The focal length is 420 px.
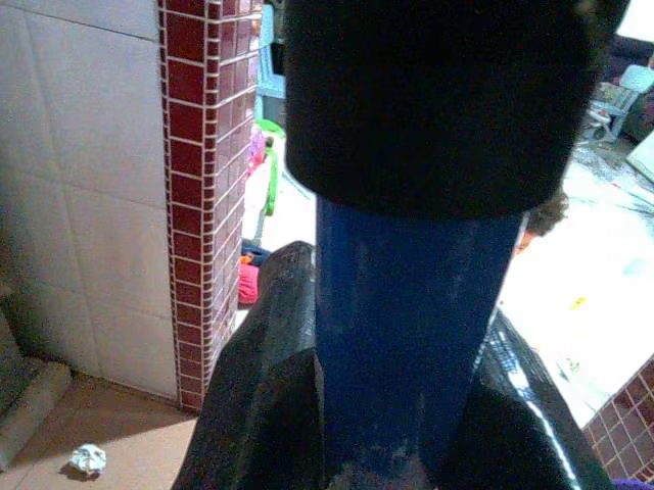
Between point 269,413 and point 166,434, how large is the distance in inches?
36.60

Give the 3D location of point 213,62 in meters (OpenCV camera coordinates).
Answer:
(-0.132, -0.206, 0.488)

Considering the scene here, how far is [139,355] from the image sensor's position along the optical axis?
2.768 feet

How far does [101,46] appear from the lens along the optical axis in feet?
1.671

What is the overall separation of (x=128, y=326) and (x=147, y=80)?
486 mm

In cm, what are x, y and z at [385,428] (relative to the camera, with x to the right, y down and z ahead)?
(0.8, 2.6, 5.7)

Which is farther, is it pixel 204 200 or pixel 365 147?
pixel 204 200

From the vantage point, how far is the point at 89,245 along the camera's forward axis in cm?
70.3

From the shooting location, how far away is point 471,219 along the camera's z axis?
49 mm

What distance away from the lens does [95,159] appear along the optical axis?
603 millimetres

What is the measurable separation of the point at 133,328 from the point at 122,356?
10.8 cm

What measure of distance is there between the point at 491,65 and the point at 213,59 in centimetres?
50.5

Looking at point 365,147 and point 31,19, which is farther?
point 31,19

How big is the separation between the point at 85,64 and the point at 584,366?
1266mm

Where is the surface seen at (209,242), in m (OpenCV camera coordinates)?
(-0.177, 0.006, 0.637)

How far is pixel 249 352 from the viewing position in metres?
0.062

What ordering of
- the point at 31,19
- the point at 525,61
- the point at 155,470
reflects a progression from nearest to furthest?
the point at 525,61, the point at 31,19, the point at 155,470

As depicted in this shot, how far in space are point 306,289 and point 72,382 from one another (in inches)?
40.79

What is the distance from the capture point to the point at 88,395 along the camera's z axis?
0.882m

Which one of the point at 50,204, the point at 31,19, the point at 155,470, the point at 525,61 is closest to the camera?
the point at 525,61

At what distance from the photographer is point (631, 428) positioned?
848mm

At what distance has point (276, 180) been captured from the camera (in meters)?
1.080

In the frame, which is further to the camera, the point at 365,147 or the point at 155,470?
the point at 155,470
